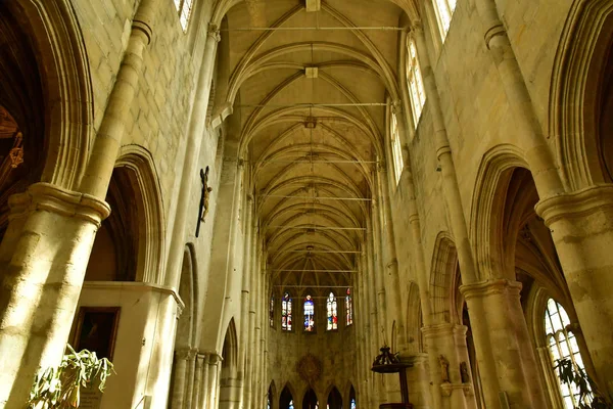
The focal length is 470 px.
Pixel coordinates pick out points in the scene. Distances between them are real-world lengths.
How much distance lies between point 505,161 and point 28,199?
23.8ft

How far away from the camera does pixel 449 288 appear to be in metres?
12.3

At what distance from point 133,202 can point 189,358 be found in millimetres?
5953

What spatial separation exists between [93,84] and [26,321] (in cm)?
300

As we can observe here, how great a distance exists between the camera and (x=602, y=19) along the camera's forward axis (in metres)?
5.74

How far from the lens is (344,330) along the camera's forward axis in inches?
1433

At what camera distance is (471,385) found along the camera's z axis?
1087 centimetres

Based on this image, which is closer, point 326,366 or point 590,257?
point 590,257

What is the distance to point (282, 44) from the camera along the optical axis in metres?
17.0

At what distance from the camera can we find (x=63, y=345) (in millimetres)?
4980

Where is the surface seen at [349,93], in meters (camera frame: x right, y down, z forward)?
(1.79, -4.57, 19.38)

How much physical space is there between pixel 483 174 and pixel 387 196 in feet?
31.7

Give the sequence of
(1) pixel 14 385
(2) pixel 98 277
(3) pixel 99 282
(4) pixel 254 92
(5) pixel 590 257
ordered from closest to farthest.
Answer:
(1) pixel 14 385 < (5) pixel 590 257 < (3) pixel 99 282 < (2) pixel 98 277 < (4) pixel 254 92

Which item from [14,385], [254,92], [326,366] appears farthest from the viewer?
[326,366]

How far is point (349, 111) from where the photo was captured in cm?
2014

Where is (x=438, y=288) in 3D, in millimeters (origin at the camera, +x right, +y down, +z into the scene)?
(3462, 2205, 12297)

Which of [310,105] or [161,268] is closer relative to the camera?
[161,268]

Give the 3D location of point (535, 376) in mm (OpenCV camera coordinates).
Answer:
(3847, 2888, 7883)

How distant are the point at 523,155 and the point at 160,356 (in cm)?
652

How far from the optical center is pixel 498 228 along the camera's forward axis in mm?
9047

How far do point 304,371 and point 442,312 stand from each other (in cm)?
2573

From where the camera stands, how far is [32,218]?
16.7 feet

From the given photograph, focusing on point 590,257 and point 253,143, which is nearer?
point 590,257
